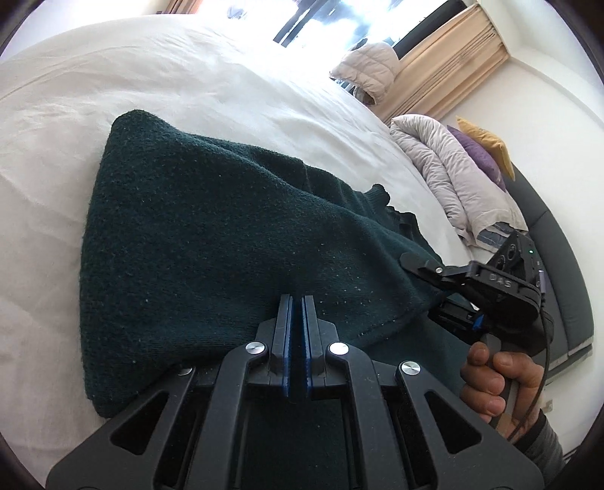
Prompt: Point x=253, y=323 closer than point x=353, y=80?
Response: yes

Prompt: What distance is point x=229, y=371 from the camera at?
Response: Point x=229, y=371 sits about 6.4 cm away.

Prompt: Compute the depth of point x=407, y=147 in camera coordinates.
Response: I'd estimate 110.5 cm.

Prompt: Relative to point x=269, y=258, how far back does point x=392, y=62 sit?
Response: 130.0 cm farther.

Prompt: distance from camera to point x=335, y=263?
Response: 13.9 cm from the camera.

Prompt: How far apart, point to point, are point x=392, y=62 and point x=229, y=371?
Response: Close to 225.5 cm.

